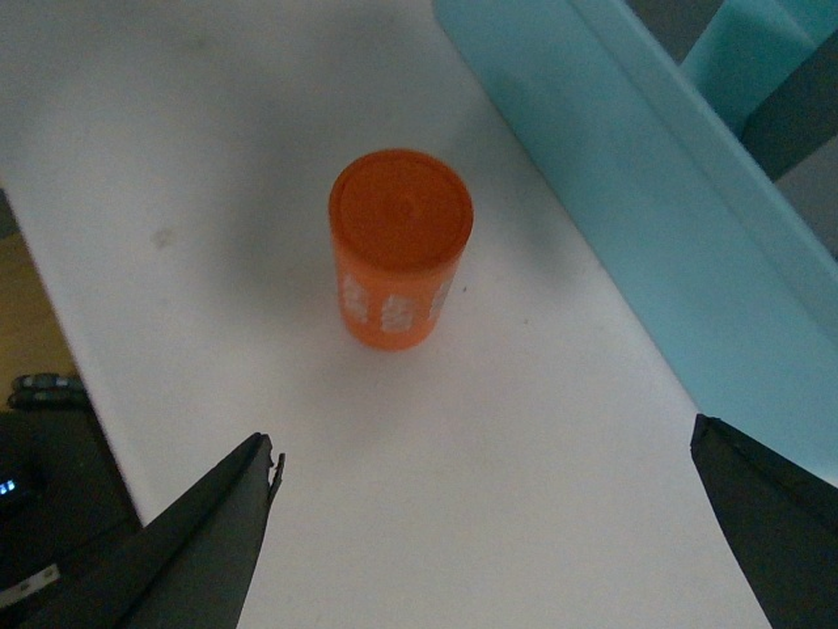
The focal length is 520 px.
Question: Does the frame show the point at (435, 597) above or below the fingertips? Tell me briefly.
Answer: The point at (435, 597) appears below the fingertips in the frame.

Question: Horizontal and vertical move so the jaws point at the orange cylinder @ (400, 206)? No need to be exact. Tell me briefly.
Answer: Correction is 1 cm left and 2 cm up.

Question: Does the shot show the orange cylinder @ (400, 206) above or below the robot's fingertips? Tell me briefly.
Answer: The orange cylinder @ (400, 206) appears above the robot's fingertips in the shot.

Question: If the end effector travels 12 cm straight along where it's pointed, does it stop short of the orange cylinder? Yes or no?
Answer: no

